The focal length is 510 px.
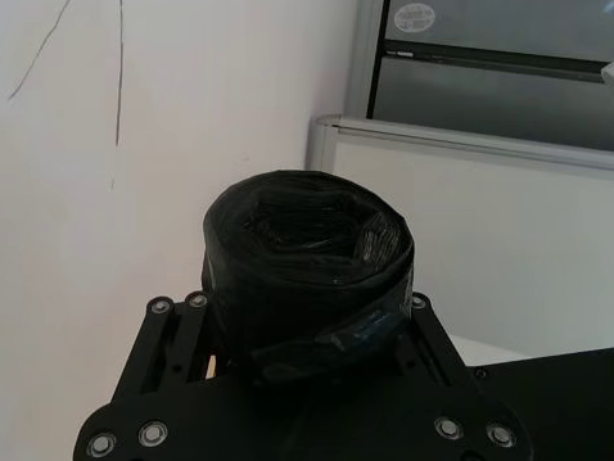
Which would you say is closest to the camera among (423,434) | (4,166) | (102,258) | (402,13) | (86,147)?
(423,434)

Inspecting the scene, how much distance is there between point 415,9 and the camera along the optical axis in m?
1.08

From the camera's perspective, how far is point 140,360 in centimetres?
14.3

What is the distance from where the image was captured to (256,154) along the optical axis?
1.975ft

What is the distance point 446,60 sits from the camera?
43.71 inches

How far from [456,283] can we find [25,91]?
823mm

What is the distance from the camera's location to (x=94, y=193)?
297 mm

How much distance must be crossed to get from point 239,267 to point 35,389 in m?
0.23

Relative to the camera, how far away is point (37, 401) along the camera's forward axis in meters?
0.29

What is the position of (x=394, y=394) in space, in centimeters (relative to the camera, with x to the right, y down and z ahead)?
(2.1, 4.0, 12.7)

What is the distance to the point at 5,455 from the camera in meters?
0.28

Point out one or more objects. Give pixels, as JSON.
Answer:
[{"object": "roll end-on", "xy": [307, 257]}]

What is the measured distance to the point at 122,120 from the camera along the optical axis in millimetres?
301

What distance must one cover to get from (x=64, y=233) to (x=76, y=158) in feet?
0.15

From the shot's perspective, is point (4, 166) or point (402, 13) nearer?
point (4, 166)

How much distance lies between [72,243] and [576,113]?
112.5 cm

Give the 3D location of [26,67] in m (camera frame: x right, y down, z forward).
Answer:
(-0.125, -0.072, 0.212)

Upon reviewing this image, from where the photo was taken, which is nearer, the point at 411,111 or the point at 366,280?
the point at 366,280
